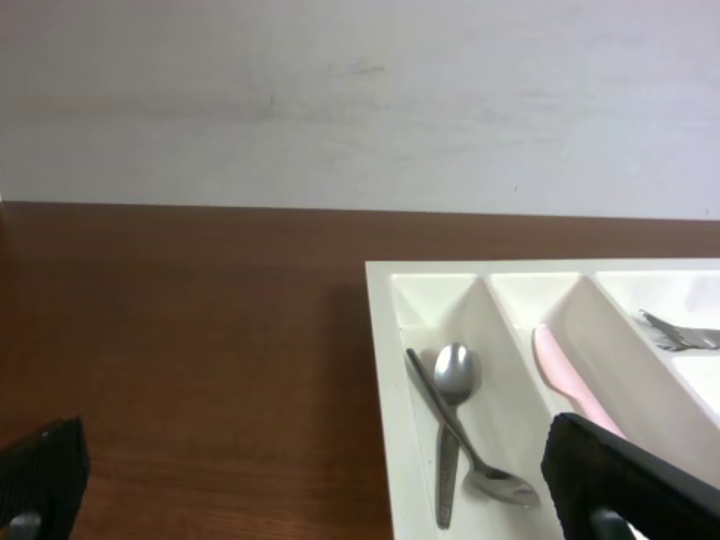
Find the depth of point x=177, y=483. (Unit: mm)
Around 274 mm.
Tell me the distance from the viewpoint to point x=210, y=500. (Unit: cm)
The depth is 26.6 cm.
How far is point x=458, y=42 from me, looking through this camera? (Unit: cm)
Roughly 52.9 cm from the viewpoint.
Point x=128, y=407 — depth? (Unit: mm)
It's 324 mm away.
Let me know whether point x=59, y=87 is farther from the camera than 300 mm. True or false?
true
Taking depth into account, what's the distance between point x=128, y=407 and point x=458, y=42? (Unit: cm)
Roughly 47.6 cm in a straight line.
